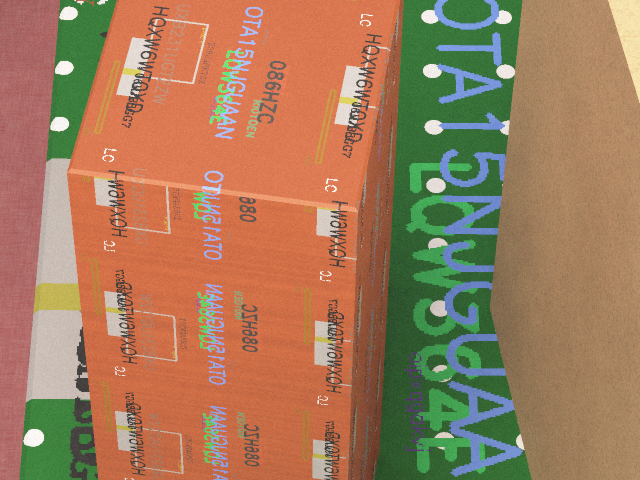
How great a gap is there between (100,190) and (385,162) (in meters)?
0.09

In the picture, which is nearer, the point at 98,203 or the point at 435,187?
the point at 98,203

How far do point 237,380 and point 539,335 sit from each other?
0.14 m

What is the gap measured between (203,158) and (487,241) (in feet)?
0.88

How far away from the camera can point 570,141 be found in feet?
2.22

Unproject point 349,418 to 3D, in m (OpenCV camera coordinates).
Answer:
(0.007, 0.045, 0.652)

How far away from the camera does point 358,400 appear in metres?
0.67

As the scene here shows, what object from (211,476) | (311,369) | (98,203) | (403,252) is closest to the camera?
(98,203)

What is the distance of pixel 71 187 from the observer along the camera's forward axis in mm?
597

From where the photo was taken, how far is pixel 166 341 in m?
0.64

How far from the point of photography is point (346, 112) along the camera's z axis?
604 millimetres

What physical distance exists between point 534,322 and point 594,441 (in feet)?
0.24

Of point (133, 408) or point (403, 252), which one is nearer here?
point (133, 408)

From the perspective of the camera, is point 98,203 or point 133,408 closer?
point 98,203

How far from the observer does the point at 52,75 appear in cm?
201.1

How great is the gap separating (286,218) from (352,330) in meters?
0.04

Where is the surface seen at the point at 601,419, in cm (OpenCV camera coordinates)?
(7.3, 4.7, 67.9)

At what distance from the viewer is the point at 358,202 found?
58.8 centimetres

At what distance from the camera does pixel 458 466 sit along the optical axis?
795 mm

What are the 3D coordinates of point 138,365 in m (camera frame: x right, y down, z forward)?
(-0.045, 0.031, 0.649)

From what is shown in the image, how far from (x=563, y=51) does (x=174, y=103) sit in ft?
0.39

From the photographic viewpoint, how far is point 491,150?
872 millimetres

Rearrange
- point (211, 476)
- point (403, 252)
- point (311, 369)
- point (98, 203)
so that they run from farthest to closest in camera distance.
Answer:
point (403, 252)
point (211, 476)
point (311, 369)
point (98, 203)
